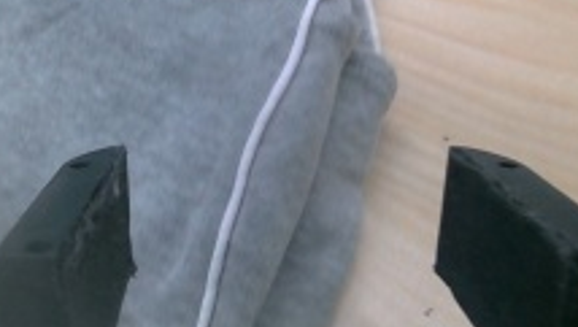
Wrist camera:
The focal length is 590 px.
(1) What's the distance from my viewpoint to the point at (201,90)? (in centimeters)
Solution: 17.1 centimeters
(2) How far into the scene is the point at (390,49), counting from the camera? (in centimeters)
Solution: 19.5 centimeters
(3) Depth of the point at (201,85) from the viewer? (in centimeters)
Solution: 17.2 centimeters
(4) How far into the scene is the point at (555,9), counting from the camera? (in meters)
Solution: 0.205 meters
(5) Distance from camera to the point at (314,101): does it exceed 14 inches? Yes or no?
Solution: no
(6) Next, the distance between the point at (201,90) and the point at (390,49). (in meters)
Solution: 0.065 meters
